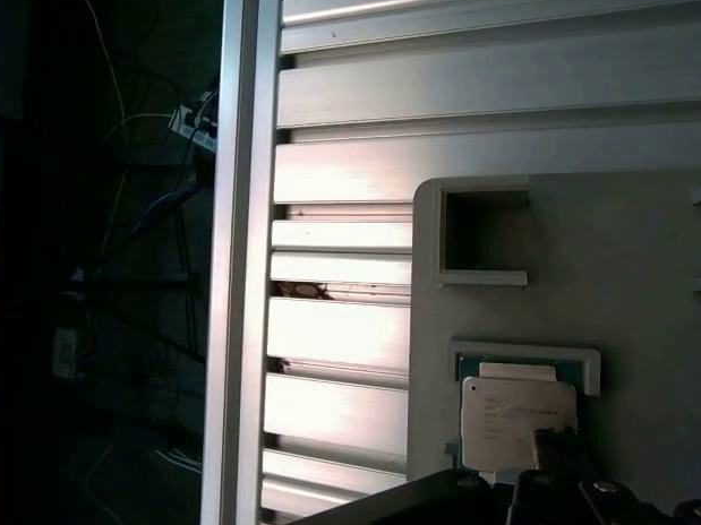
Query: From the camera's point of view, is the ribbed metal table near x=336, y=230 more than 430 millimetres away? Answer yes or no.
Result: No.
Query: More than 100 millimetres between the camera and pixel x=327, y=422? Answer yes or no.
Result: Yes.
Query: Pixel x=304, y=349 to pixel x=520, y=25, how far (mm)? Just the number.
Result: 173
